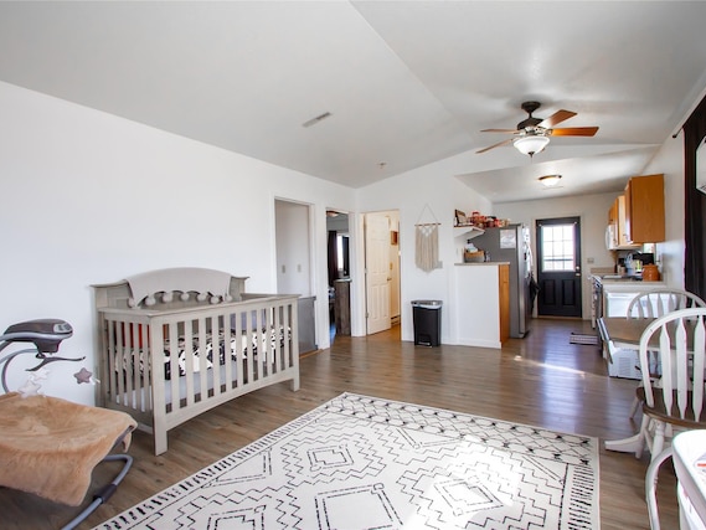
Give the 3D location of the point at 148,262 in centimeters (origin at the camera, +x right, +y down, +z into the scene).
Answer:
(-169, -2, 320)

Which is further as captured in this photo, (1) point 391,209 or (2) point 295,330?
(1) point 391,209

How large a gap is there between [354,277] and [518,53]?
4018 mm

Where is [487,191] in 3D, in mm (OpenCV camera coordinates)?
(2344, -1275, 6533)

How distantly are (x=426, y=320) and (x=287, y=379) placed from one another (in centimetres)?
246

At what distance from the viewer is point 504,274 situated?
17.5ft

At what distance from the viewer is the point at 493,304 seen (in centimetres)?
510

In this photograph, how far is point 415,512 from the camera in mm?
1796

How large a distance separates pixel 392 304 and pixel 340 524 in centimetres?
563

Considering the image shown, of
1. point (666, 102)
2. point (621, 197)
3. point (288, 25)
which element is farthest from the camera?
point (621, 197)

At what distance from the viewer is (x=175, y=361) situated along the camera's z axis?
2.48 meters

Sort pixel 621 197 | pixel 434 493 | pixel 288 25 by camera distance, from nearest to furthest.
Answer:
pixel 434 493
pixel 288 25
pixel 621 197

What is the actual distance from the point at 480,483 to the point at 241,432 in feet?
5.40

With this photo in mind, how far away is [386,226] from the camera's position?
270 inches

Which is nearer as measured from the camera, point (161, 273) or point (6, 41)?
point (6, 41)

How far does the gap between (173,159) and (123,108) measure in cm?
56

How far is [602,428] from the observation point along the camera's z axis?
2.57m

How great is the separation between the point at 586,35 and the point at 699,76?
3.46 feet

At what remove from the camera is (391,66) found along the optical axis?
2.97 metres

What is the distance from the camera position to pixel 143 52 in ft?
7.76

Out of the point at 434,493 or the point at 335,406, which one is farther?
the point at 335,406

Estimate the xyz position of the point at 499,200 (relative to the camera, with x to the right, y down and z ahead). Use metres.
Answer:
(2.96, -1.30, 7.55)

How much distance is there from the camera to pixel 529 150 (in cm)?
335
